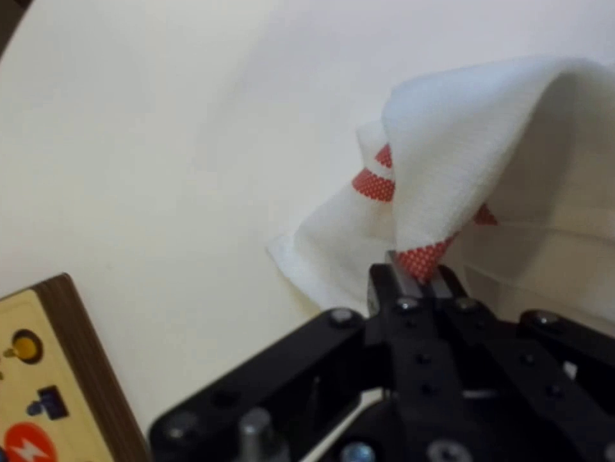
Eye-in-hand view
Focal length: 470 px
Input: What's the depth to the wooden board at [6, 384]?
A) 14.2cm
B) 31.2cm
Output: B
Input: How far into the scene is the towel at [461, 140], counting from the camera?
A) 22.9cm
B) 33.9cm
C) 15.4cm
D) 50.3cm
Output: C
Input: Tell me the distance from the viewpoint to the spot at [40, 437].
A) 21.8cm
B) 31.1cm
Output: B
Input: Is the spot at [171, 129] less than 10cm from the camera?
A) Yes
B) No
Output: B
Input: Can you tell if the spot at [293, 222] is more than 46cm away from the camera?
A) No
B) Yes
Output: A
